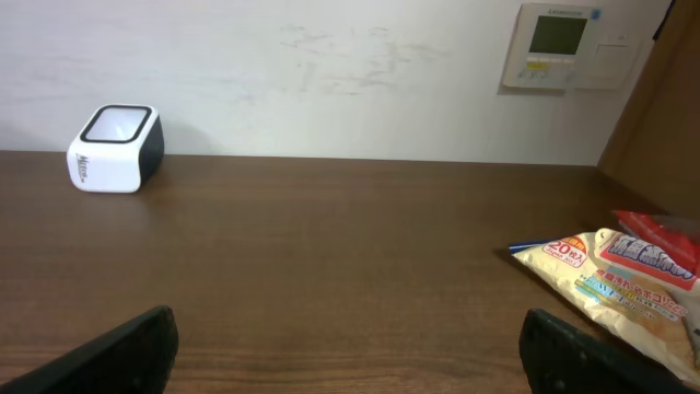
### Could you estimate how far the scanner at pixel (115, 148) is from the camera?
45.9 cm

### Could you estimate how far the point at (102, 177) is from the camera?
46.7 cm

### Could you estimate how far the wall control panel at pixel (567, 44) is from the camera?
57.1 cm

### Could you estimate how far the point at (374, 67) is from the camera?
56.8 cm

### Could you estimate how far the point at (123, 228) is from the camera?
41.4 cm

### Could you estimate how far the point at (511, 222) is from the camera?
48.4 cm

